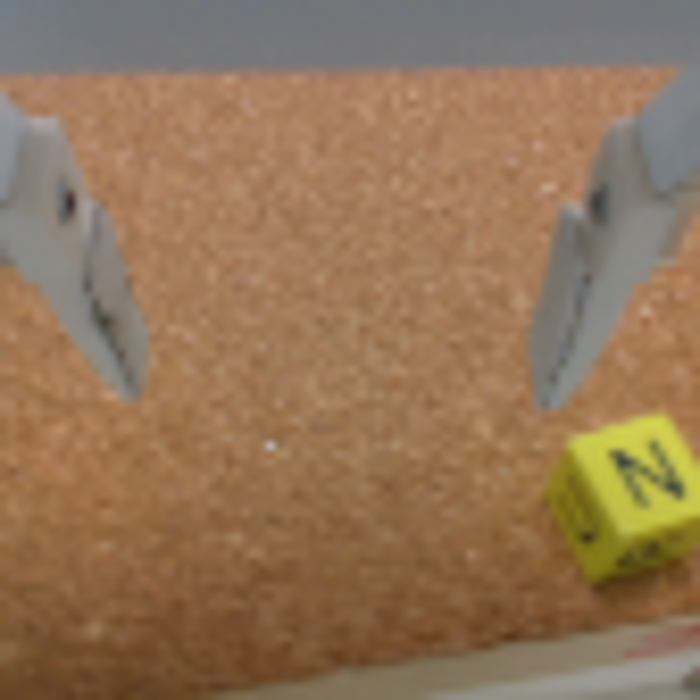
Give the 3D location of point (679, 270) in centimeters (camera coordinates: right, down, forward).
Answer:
(12.9, -3.3, 35.6)

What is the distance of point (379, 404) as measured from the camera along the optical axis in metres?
0.311

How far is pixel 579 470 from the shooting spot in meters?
0.266

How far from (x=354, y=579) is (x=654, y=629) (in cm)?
9.9

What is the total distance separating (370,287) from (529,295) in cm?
6.3

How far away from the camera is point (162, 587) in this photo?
0.269m

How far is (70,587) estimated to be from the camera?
268 mm

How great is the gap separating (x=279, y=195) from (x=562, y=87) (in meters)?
0.152

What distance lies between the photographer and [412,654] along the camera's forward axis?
0.862 feet

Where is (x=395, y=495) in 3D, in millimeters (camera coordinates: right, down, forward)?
(12, 48, 291)

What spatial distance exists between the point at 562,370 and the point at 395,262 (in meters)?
0.178

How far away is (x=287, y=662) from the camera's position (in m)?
0.258

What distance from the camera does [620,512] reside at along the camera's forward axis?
0.839 ft

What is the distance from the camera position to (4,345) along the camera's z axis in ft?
1.047

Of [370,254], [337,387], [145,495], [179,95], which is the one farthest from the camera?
[179,95]

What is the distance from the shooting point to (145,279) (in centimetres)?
33.9

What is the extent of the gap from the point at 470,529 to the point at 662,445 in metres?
0.065

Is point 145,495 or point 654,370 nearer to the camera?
point 145,495

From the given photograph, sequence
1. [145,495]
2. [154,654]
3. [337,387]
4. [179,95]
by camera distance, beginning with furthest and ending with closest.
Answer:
[179,95]
[337,387]
[145,495]
[154,654]

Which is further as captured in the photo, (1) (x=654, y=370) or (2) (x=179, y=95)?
(2) (x=179, y=95)

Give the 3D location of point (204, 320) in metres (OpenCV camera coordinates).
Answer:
(-0.058, -0.011, 0.329)

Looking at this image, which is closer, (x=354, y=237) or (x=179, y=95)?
(x=354, y=237)

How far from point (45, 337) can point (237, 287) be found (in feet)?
0.237
